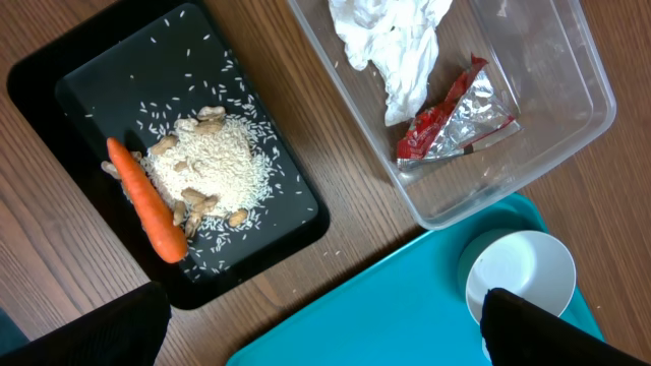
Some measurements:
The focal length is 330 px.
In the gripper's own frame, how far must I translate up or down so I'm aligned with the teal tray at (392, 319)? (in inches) down by 9.6 inches
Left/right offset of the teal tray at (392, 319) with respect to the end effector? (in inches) right by 3.0 inches
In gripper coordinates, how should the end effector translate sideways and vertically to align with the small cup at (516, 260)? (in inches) right by 8.6 inches, down by 6.9 inches
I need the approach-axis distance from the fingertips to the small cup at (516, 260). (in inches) 9.1 inches
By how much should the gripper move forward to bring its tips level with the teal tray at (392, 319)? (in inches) 8.2 inches
